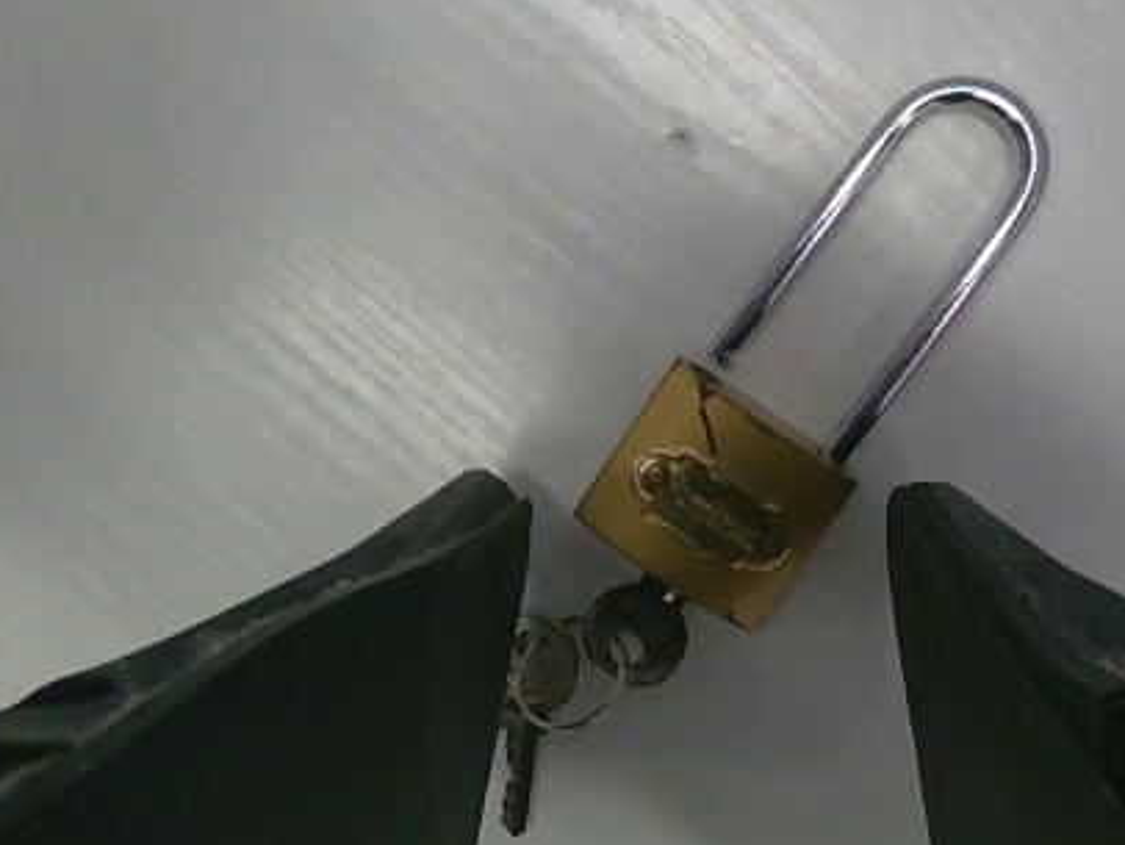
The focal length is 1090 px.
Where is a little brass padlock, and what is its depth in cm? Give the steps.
Position in the image: (713, 494)
Endpoints: (659, 580), (994, 87)
Apparent size = √((994 - 659)² + (580 - 87)²) = 596 px
True size ≈ 8.0 cm
Depth = focal length · true size / apparent size = 1090 · 8.0 / 596 = 14.6 cm
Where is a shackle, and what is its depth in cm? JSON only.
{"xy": [990, 101], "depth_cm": 14.7}
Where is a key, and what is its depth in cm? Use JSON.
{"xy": [547, 655], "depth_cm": 15.7}
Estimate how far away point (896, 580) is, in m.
0.145
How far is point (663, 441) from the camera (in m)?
0.145
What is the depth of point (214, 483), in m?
0.158
